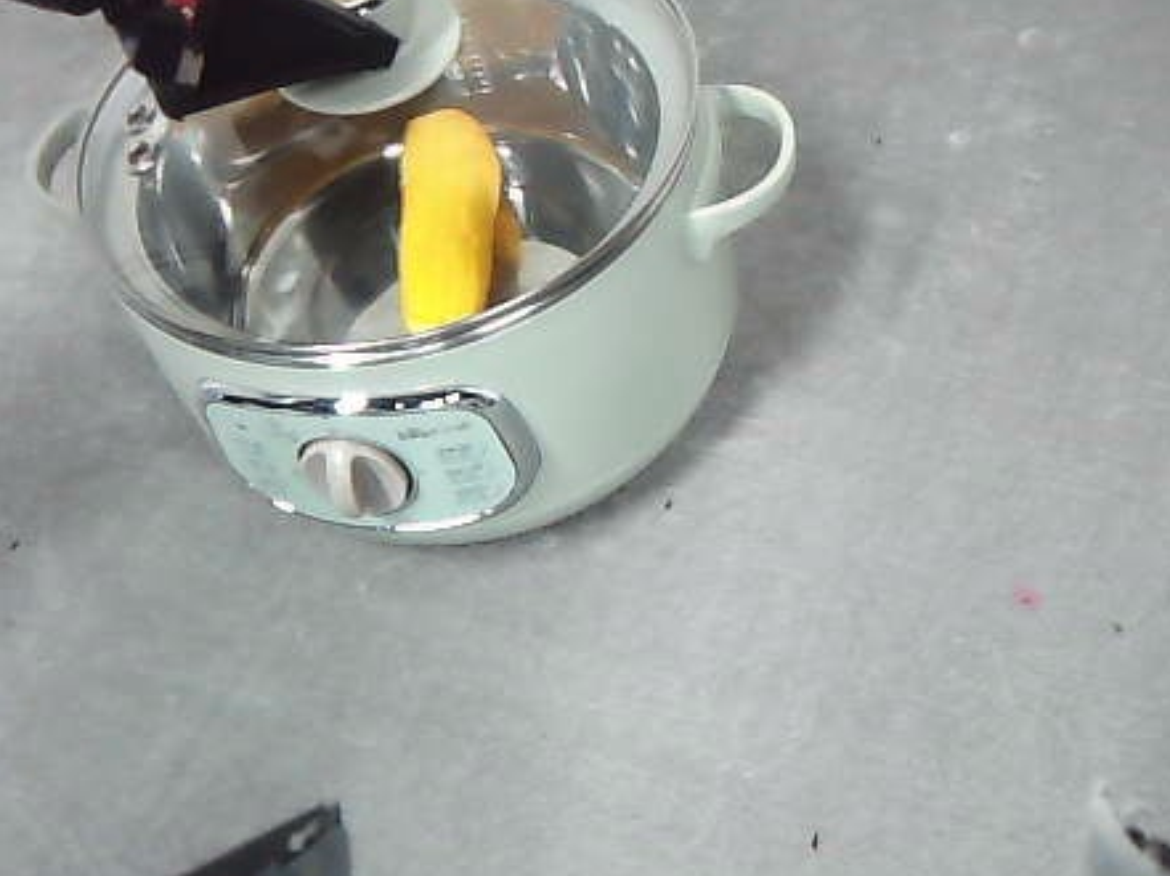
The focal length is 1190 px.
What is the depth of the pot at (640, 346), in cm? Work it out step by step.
Physical size ≈ 22.3 cm
Edge pixels: (181, 399), (698, 64)
Apparent size = √((698 − 181)² + (399 − 64)²) = 616 px
Distance = focal length × physical size ÷ apparent size = 1190 × 22.3 ÷ 616 = 43.1 cm
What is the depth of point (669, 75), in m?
0.45
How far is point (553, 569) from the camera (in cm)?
50.7
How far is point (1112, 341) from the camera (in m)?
0.54
